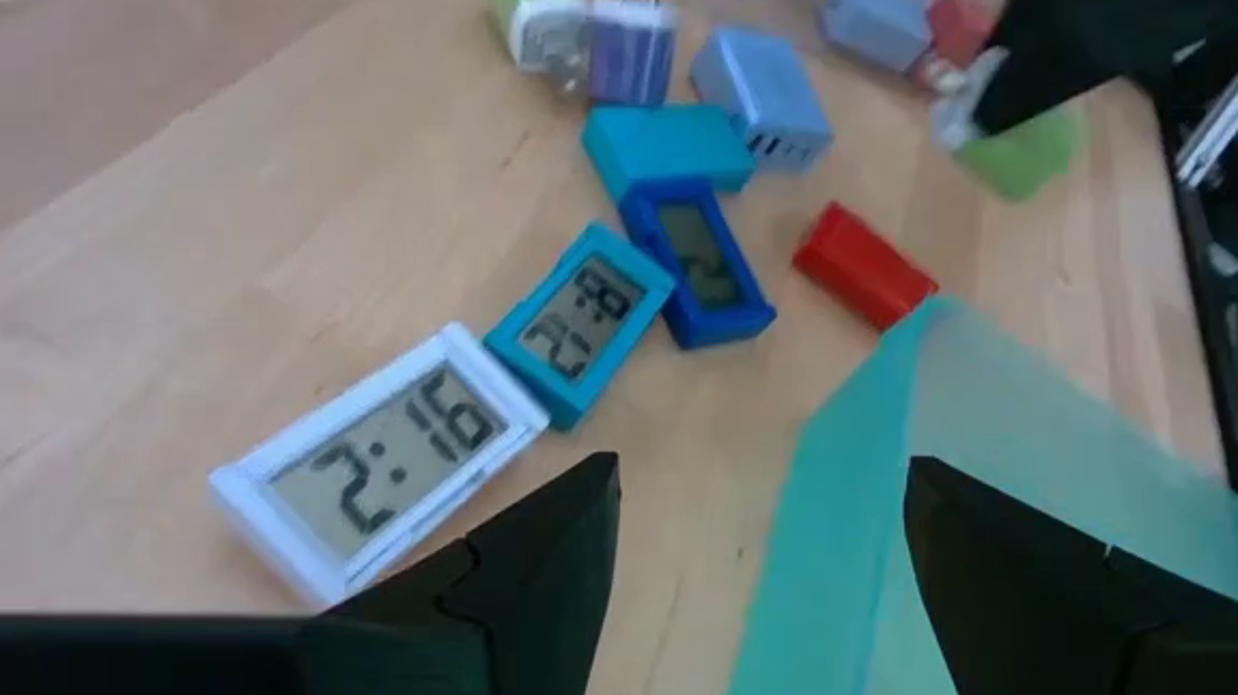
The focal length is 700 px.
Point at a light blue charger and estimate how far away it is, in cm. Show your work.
Pixel: (758, 93)
Endpoints: (712, 31), (816, 158)
Span in pixels = √((816 - 712)² + (158 - 31)²) = 164 px
True span ≈ 7.0 cm
Depth = focal length · true span / span in pixels = 700 · 7.0 / 164 = 29.9 cm
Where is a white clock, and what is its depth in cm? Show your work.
Pixel: (377, 467)
Endpoints: (258, 552), (501, 366)
Span in pixels = √((501 - 258)² + (552 - 366)²) = 306 px
True span ≈ 6.4 cm
Depth = focal length · true span / span in pixels = 700 · 6.4 / 306 = 14.6 cm
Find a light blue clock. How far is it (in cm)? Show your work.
Pixel: (578, 323)
Endpoints: (538, 284), (623, 363)
Span in pixels = √((623 - 538)² + (363 - 284)²) = 116 px
True span ≈ 3.5 cm
Depth = focal length · true span / span in pixels = 700 · 3.5 / 116 = 21.1 cm
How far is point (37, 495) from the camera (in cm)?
14.2
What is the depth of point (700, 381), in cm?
23.8
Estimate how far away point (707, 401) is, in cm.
23.6
